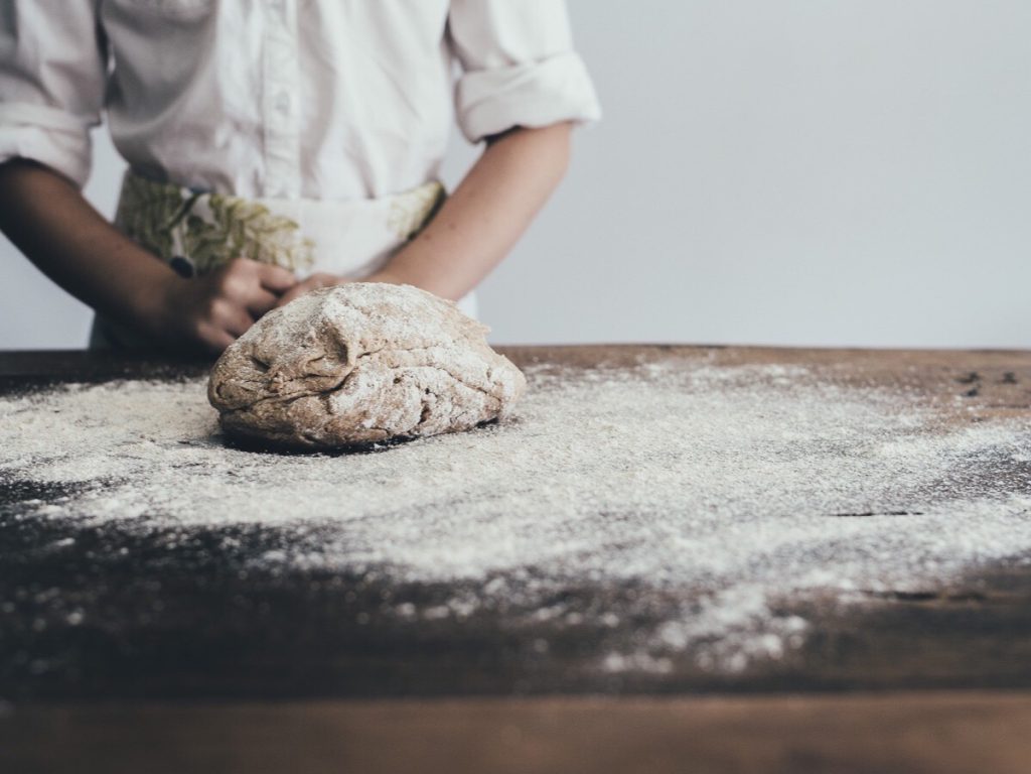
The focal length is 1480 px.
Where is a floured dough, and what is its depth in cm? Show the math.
Position in the image: (359, 370)
Edges: (208, 382), (511, 363)
Span in the image = √((511 − 208)² + (382 − 363)²) = 304 px
True span ≈ 21.8 cm
Depth = focal length × true span ÷ span in the image = 1480 × 21.8 ÷ 304 = 106.1 cm
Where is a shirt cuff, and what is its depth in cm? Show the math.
Position in the image: (525, 96)
Edges: (456, 108), (593, 86)
Span in the image = √((593 − 456)² + (108 − 86)²) = 139 px
True span ≈ 13.4 cm
Depth = focal length × true span ÷ span in the image = 1480 × 13.4 ÷ 139 = 142.7 cm
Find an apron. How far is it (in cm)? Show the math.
Position in the image: (266, 235)
Edges: (127, 235), (433, 214)
Span in the image = √((433 − 127)² + (235 − 214)²) = 307 px
True span ≈ 28.6 cm
Depth = focal length × true span ÷ span in the image = 1480 × 28.6 ÷ 307 = 137.9 cm
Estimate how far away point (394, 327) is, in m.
1.073
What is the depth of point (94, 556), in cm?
88.9
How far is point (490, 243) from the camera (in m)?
1.398
